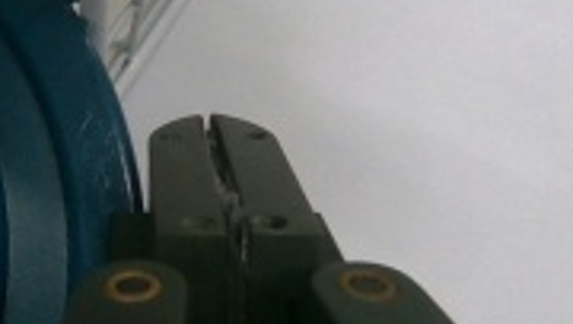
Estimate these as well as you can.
the spot at [65, 239] range from camera:
8.2 cm
the spot at [214, 287] or the spot at [555, 316] in front:
the spot at [214, 287]
sensor-to-spot at [431, 163] distance:
19.1 cm
the spot at [482, 4] camera depth:
20.6 cm
the spot at [533, 42] camera depth:
20.7 cm
